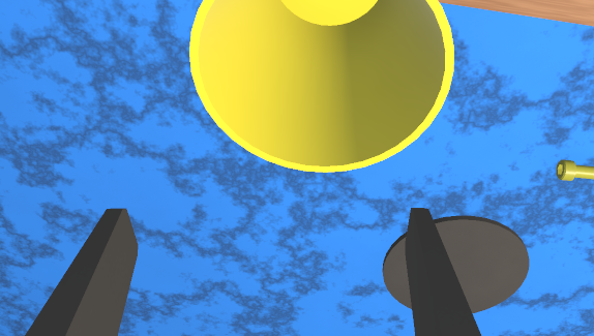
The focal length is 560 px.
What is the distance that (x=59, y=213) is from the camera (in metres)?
0.388

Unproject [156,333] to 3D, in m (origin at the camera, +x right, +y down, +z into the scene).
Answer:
(-0.114, 0.135, 0.470)

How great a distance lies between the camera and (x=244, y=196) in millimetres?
367

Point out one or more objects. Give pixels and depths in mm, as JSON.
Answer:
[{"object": "cup", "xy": [322, 44], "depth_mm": 270}, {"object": "bolt", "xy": [593, 173], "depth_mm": 323}, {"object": "coaster", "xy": [474, 258], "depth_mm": 384}]

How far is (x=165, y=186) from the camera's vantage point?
366mm

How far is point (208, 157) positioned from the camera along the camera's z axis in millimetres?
348

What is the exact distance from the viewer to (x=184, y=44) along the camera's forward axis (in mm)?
300

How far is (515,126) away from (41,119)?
0.280 m

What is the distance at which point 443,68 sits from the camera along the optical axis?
0.609 feet

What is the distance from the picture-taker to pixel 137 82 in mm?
317

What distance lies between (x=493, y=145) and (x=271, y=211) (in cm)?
14.9

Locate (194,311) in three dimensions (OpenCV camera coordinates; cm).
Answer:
(-8.0, 11.3, 44.8)

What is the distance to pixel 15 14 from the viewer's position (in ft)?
0.974
